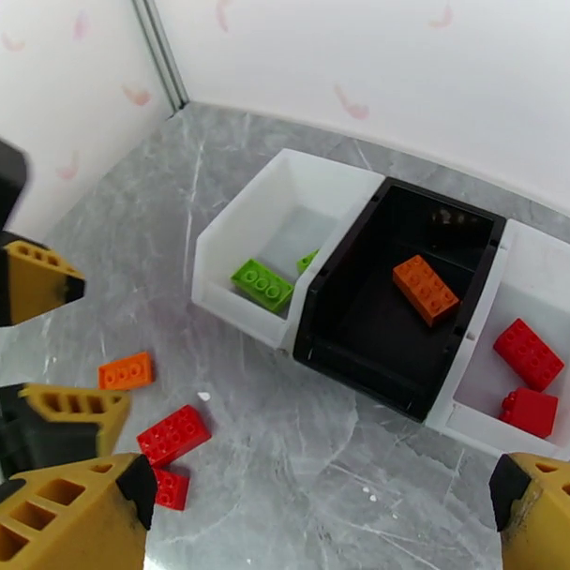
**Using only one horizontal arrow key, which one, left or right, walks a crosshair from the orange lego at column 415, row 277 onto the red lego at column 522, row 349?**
right

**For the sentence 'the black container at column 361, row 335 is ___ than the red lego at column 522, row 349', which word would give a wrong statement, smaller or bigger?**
smaller

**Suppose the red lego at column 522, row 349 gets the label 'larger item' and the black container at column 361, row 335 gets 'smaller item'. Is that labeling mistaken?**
yes

